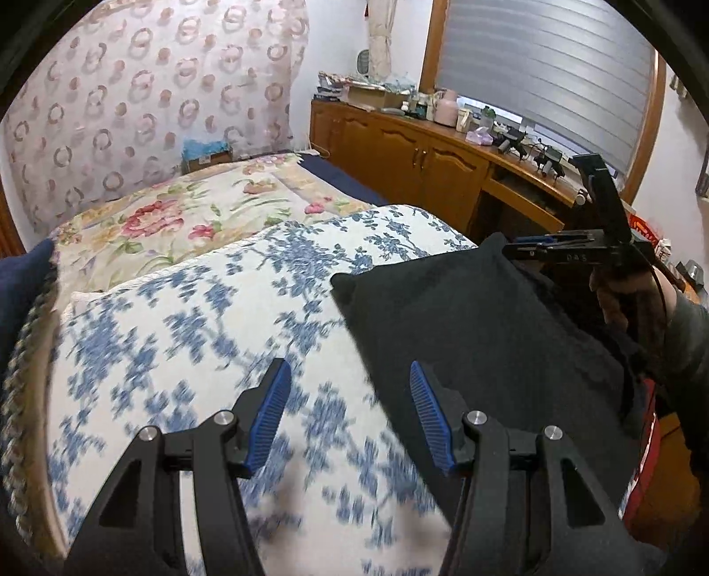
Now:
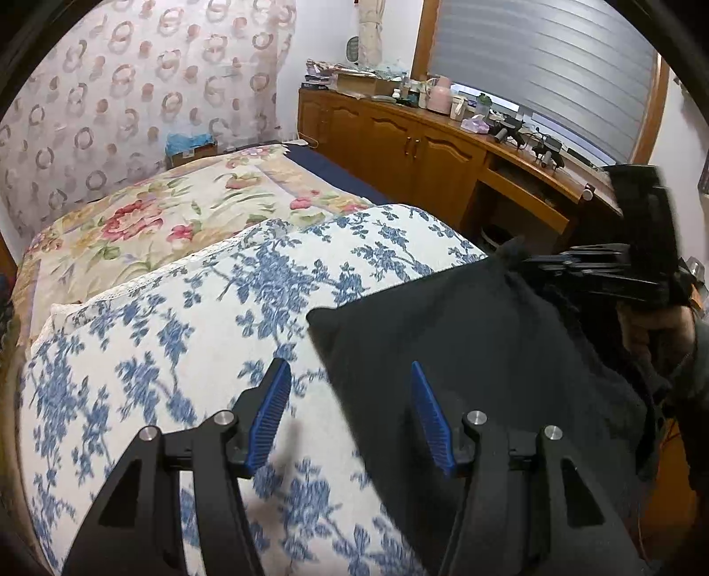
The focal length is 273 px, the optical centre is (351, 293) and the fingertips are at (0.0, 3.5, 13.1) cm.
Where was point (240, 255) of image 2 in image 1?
[273, 239]
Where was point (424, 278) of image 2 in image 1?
[423, 258]
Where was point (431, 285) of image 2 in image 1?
[428, 262]
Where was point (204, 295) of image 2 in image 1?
[244, 267]
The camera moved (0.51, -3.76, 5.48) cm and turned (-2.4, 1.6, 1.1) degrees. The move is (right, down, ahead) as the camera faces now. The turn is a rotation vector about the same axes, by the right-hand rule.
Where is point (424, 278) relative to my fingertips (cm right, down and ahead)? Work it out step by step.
Same point in image 1: (423, 258)
Lens distortion: small
Without the rotation = (423, 258) rotated by (2.4, -1.6, -1.1) degrees = (415, 245)
Disparity in y = 245 - 278 = -33 px
Pixels from centre = 245 - 293 = -48 px
Depth = (focal length * move down - pixels from centre * move ahead) / disparity = (273 * (-3.76) - (-48) * 5.48) / (-33) = (-1026.48 - (-263.04)) / (-33) = -763.44 / (-33) = 23.1 cm
Right of the camera: about 6.4 cm
Down from the camera: about -1.4 cm
Offset = (right, down, depth) - fingertips = (6.4, -1.4, 23.1) - (0.0, 3.5, 13.1) = (6.4, -4.9, 10.0) cm
Is that point where the fingertips would close? no
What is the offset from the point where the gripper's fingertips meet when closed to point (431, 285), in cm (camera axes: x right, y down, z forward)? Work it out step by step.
Same point in image 1: (428, 262)
Lens distortion: small
Without the rotation = (428, 262) rotated by (2.4, -1.6, -1.1) degrees = (420, 249)
Disparity in y = 249 - 285 = -36 px
Pixels from centre = 249 - 293 = -44 px
Depth = (focal length * move down - pixels from centre * move ahead) / disparity = (273 * (-3.76) - (-44) * 5.48) / (-36) = (-1026.48 - (-241.12)) / (-36) = -785.36 / (-36) = 21.8 cm
Right of the camera: about 6.6 cm
Down from the camera: about -0.7 cm
Offset = (right, down, depth) - fingertips = (6.6, -0.7, 21.8) - (0.0, 3.5, 13.1) = (6.6, -4.2, 8.7) cm
Is that point where the fingertips would close? no
